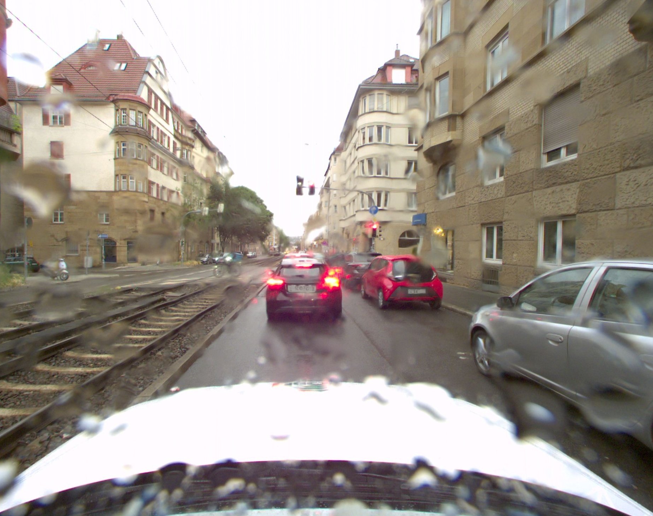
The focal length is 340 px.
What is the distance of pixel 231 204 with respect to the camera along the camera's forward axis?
185ft

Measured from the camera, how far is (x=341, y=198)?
49.1 meters

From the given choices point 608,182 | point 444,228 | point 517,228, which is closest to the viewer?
point 608,182

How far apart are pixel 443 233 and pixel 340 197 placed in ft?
106

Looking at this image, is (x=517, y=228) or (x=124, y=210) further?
(x=124, y=210)

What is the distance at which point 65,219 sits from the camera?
3201cm

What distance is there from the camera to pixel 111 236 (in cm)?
3255

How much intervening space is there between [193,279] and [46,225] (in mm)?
25462

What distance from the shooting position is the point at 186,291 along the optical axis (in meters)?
13.7

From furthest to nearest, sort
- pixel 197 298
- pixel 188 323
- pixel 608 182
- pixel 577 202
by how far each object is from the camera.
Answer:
pixel 197 298 > pixel 577 202 > pixel 608 182 > pixel 188 323

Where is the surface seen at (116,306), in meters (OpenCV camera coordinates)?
(-6.28, 1.42, 9.63)

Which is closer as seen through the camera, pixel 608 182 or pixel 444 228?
pixel 608 182

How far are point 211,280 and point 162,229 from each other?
84.3 feet

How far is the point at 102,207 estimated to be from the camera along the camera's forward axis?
32.6 metres

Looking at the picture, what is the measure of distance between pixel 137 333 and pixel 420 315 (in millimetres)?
6409

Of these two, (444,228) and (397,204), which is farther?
(397,204)

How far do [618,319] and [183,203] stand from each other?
41116mm

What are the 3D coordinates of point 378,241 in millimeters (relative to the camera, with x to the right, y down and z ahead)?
(5001, -1678, 34914)

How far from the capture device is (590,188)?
8.50 metres

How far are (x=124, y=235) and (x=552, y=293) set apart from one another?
37.0m

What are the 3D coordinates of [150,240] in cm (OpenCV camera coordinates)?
(-2024, -200, 3717)

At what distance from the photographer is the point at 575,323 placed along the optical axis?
3.09 meters

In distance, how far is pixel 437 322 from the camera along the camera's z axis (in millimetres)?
9058
